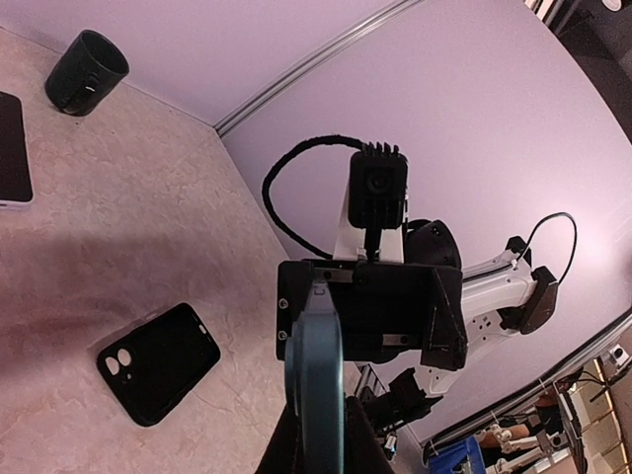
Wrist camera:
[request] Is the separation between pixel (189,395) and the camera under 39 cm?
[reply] Yes
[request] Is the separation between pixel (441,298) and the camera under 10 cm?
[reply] No
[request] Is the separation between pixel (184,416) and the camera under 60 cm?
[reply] Yes
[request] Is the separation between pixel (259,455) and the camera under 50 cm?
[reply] Yes
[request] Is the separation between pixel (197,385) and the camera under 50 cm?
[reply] Yes
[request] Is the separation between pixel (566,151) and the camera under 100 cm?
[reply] Yes
